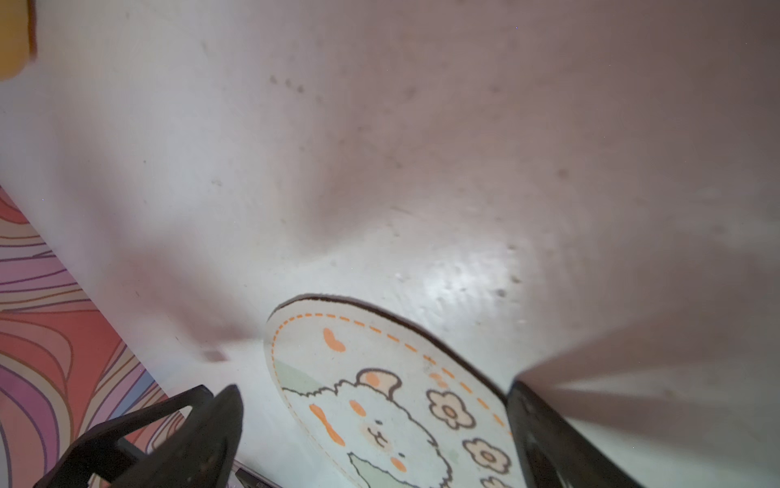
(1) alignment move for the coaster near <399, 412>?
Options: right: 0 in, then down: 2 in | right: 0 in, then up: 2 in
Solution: right: 0 in, then down: 2 in
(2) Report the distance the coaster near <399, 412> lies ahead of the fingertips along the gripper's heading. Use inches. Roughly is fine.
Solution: 1 in.
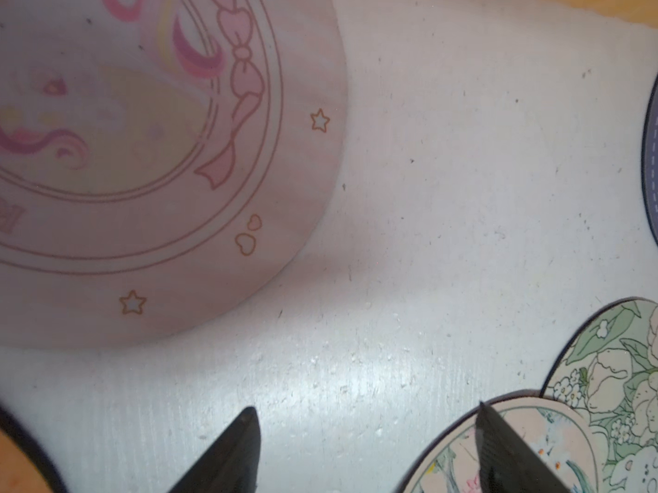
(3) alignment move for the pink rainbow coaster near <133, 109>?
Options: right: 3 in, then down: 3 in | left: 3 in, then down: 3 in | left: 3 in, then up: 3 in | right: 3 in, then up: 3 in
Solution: left: 3 in, then up: 3 in
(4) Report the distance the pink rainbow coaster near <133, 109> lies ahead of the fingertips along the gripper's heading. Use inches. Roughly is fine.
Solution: 2 in.
